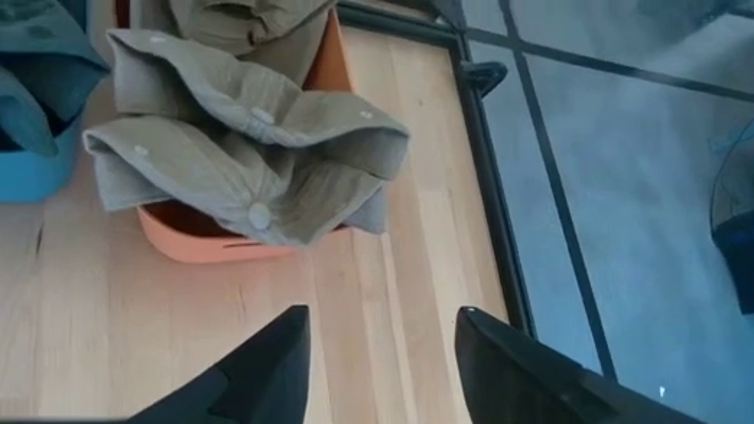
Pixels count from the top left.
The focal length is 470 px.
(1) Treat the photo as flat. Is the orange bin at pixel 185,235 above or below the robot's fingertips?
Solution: above
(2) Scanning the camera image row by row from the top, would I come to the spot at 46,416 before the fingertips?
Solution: no
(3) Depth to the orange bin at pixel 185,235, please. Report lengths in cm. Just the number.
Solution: 31.8
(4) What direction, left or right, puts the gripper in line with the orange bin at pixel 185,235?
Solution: left
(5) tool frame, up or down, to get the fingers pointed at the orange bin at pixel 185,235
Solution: down
